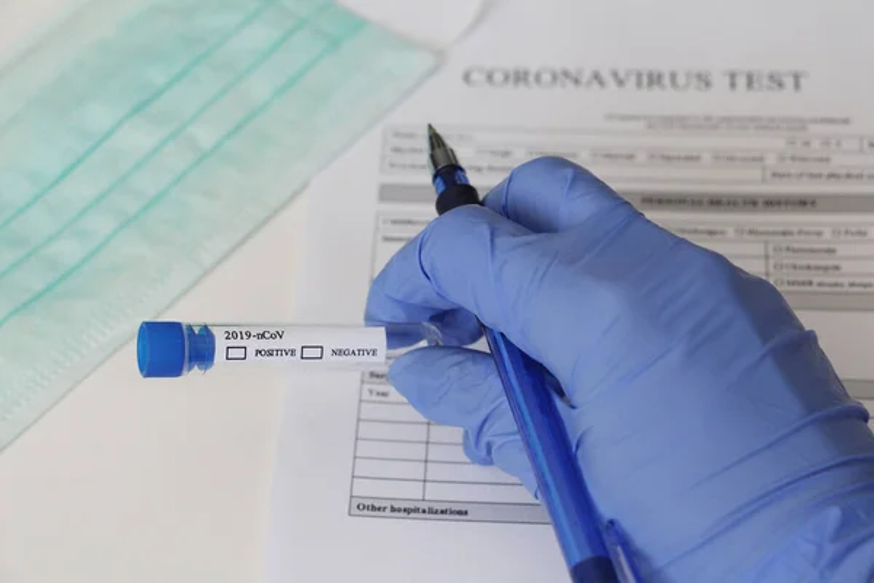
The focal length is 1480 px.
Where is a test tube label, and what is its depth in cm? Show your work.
Pixel: (300, 344)
Opposite edges: (216, 343), (386, 346)
Size in pixels = √((386 - 216)² + (346 - 343)²) = 170 px
True size ≈ 4.3 cm
Depth = focal length × true size / size in pixels = 1480 × 4.3 / 170 = 37.4 cm
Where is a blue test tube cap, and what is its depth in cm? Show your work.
Pixel: (174, 349)
Opposite edges: (137, 350), (214, 347)
Size in pixels = √((214 - 137)² + (350 - 347)²) = 77 px
True size ≈ 1.9 cm
Depth = focal length × true size / size in pixels = 1480 × 1.9 / 77 = 36.5 cm
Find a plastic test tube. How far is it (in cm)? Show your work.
Pixel: (268, 346)
Opposite edges: (137, 349), (440, 340)
Size in pixels = √((440 - 137)² + (349 - 340)²) = 303 px
True size ≈ 7.7 cm
Depth = focal length × true size / size in pixels = 1480 × 7.7 / 303 = 37.6 cm
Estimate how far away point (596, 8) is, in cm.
47.0
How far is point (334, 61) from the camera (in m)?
0.46
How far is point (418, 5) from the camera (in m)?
0.47
